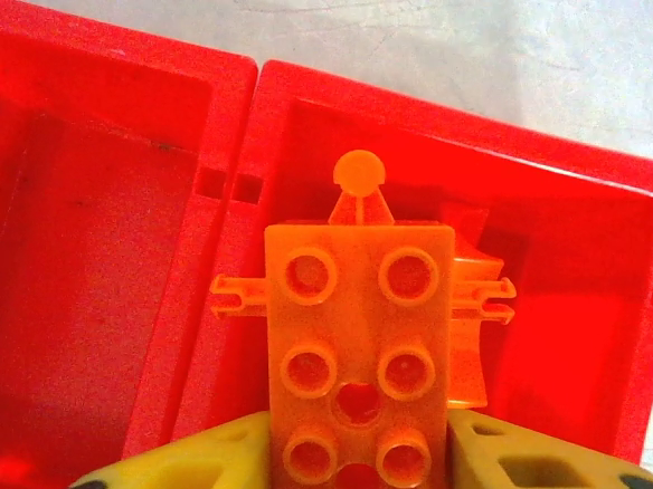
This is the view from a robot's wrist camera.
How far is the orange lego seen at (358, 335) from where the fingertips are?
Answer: 0.029m.
